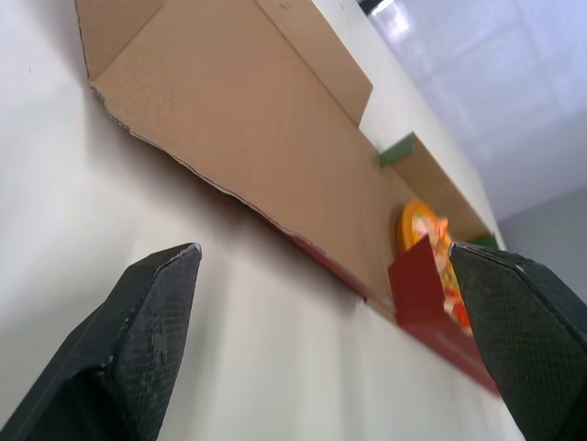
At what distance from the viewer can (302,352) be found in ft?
0.579

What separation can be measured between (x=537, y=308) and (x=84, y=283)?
12.0cm

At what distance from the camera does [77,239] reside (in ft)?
0.387

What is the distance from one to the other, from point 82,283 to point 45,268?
1.1cm

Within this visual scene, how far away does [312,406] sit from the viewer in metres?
0.168

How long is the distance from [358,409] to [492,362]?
13.3cm

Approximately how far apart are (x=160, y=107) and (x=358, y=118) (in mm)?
249

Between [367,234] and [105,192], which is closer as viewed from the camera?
[105,192]

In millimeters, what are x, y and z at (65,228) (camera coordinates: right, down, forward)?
(-74, 1, 116)

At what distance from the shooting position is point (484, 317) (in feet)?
0.276

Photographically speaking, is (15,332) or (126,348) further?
(15,332)

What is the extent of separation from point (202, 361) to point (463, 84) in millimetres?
937

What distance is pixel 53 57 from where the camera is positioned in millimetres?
135

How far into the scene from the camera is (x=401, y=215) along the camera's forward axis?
33.0 centimetres

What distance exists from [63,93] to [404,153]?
30.3cm

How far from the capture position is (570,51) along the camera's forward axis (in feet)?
2.645

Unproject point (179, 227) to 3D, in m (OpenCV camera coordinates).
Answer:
(-0.047, 0.002, 0.149)

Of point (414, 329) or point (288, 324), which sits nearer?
point (288, 324)

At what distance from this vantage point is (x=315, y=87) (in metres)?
0.315

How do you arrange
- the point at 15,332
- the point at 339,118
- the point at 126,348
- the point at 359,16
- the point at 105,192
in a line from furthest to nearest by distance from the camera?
1. the point at 359,16
2. the point at 339,118
3. the point at 105,192
4. the point at 15,332
5. the point at 126,348

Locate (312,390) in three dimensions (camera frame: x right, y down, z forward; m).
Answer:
(0.009, 0.080, 0.172)

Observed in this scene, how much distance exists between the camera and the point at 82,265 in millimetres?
115

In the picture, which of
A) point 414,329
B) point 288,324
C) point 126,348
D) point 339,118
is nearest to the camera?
point 126,348
